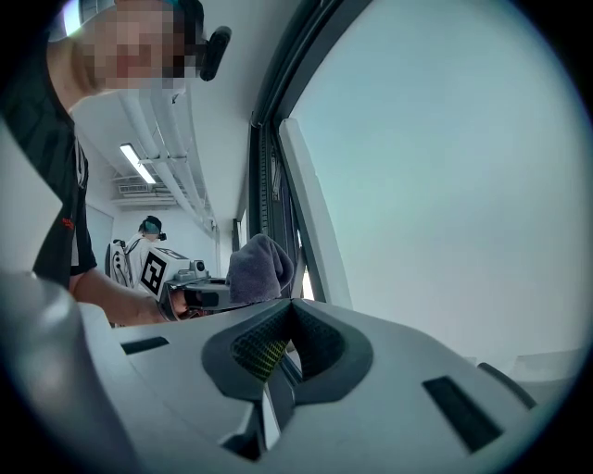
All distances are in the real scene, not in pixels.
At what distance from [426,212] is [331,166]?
0.233m

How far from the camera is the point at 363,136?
0.226 m

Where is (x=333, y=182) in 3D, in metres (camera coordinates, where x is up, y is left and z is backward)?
(0.126, -0.090, -0.325)

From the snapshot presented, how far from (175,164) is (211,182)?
381mm

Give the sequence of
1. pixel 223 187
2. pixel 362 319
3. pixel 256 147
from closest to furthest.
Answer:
pixel 362 319 → pixel 256 147 → pixel 223 187

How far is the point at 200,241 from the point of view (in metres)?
3.007

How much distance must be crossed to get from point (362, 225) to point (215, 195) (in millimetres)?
1310

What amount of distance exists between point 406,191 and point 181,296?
0.387m

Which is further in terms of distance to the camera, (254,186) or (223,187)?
(223,187)

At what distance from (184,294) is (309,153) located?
44.0 cm

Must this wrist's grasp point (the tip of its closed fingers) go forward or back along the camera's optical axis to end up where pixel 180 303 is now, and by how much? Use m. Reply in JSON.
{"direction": "forward", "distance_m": 0.054}

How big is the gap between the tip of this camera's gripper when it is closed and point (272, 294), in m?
0.079

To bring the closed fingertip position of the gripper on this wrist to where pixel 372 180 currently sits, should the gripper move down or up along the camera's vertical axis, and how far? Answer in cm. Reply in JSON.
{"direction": "up", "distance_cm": 15.5}

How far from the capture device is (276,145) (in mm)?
429

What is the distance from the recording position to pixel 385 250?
9.36 inches

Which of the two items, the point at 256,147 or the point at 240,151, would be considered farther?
the point at 240,151

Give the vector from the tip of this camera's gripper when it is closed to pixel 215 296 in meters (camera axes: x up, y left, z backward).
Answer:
(-0.033, 0.104, -0.061)

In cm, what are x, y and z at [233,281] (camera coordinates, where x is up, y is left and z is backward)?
(-6.2, 8.3, -16.8)

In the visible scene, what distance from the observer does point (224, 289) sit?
17.3 centimetres

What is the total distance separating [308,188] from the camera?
40.9 centimetres

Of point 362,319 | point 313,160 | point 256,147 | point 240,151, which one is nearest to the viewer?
point 362,319

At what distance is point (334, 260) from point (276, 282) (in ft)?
0.737

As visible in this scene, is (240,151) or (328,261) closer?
(328,261)

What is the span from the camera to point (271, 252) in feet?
0.617

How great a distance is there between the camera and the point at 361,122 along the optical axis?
8.65 inches

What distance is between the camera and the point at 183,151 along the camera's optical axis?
76.6cm

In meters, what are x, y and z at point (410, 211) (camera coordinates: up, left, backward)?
(0.037, -0.185, -0.188)
